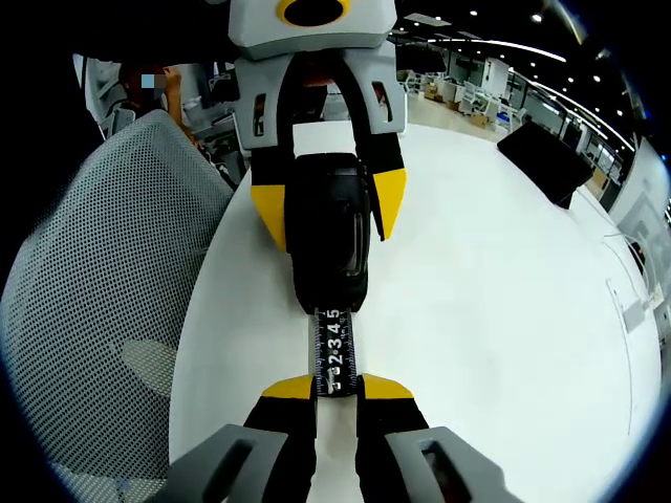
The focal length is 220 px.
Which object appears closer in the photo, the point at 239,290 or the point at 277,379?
the point at 277,379

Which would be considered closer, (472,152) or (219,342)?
(219,342)

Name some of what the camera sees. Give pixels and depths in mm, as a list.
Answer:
- case (329, 236): 113 mm
- blade (333, 351): 123 mm

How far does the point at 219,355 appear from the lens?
132 mm

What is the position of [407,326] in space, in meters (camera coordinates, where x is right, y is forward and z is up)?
(0.048, 0.144, -0.043)

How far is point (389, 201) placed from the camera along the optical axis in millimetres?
129

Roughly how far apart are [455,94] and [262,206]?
4651 mm

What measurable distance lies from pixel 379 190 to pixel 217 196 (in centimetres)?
22.0

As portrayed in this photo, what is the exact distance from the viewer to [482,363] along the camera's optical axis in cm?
12.4

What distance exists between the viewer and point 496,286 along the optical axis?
0.524ft

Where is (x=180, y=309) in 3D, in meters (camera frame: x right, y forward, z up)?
(-0.152, 0.173, -0.043)

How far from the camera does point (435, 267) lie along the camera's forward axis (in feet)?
0.565

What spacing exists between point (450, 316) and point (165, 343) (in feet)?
0.786

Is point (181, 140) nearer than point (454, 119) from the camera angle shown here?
Yes

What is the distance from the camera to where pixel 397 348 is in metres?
0.136

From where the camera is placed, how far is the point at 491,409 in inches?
4.04

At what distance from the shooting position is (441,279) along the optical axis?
0.544 ft

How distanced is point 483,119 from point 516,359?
13.949 feet
